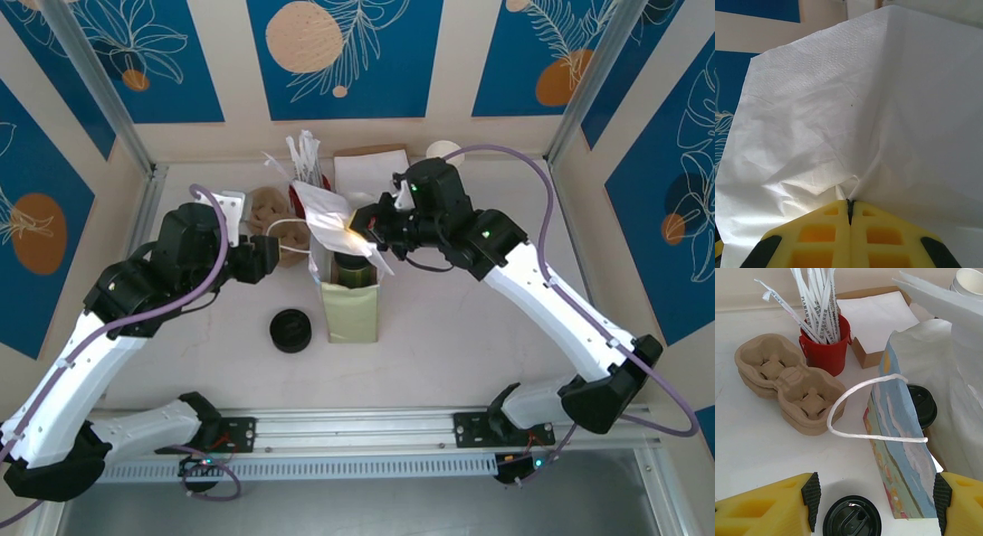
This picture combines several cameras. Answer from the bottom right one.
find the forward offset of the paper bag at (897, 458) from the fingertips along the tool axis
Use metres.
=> 0.164 m or so.
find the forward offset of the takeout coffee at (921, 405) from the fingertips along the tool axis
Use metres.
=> 0.270 m or so.
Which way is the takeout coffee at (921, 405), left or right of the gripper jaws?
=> Right, no doubt.
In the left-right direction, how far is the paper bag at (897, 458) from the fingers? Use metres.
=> Roughly 0.031 m to the right.
